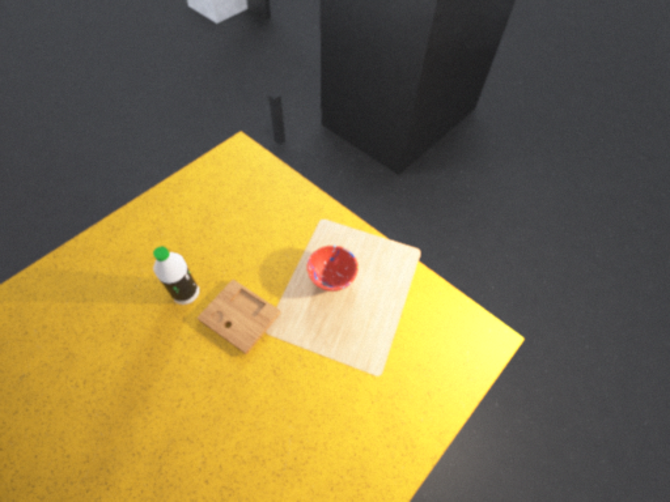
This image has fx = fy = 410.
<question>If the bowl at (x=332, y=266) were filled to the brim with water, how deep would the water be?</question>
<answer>0.053 m.</answer>
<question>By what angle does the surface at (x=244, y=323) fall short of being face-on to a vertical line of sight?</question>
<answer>1 degree.</answer>
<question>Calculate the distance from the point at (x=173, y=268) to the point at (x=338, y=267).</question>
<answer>0.382 m.</answer>
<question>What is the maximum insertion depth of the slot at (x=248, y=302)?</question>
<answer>0.009 m.</answer>
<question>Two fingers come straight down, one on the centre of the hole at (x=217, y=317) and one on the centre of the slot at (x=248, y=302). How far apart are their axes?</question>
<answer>0.076 m.</answer>
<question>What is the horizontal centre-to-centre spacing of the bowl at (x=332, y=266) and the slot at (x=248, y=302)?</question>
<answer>0.210 m.</answer>
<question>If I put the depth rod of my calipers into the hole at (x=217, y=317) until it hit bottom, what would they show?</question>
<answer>0.004 m.</answer>
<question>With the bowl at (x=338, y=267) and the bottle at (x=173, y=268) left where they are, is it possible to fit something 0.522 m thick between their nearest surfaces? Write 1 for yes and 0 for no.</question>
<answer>0</answer>
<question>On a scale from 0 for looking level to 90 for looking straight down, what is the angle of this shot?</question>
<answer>57 degrees.</answer>
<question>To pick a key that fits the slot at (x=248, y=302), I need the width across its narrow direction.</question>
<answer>0.041 m.</answer>
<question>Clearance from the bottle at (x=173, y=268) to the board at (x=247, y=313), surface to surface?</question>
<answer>0.045 m.</answer>
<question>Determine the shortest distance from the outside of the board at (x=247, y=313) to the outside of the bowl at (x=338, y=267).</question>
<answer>0.098 m.</answer>
